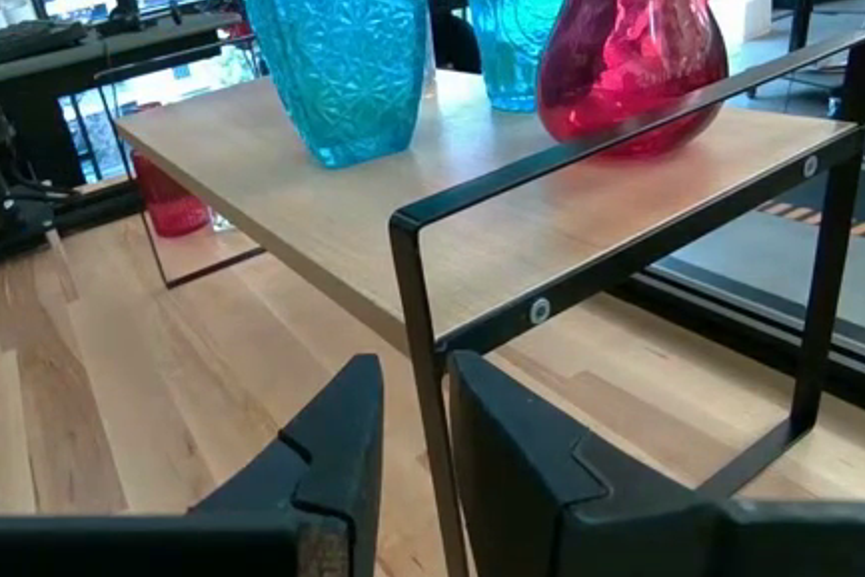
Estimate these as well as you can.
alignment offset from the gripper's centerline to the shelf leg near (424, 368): 0.007 m to the right / 0.027 m down
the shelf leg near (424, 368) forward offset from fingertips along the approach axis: 0.052 m
